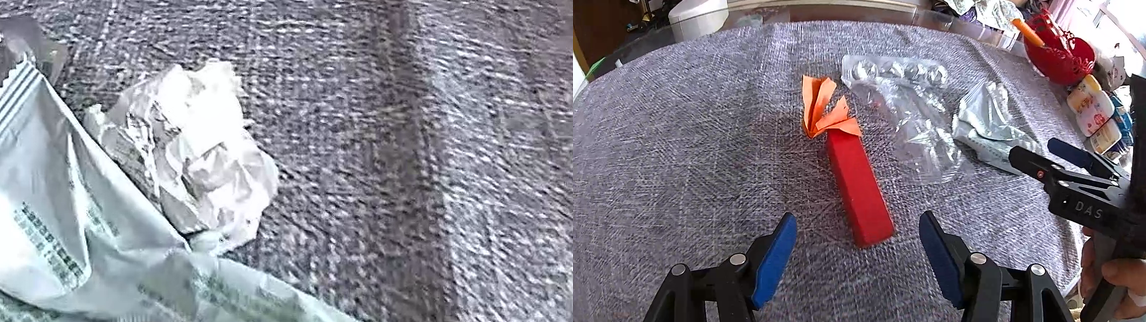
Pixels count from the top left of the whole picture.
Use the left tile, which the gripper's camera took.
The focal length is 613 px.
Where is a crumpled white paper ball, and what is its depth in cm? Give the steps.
Location: (202, 145)
Edges: (147, 77), (254, 235)
Apparent size = √((254 - 147)² + (235 - 77)²) = 191 px
True size ≈ 5.0 cm
Distance = focal length · true size / apparent size = 613 · 5.0 / 191 = 16.0 cm
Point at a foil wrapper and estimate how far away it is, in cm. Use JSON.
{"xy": [123, 314], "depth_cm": 13.6}
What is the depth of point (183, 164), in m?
0.15
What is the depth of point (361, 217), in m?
0.17
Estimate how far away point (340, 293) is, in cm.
15.4
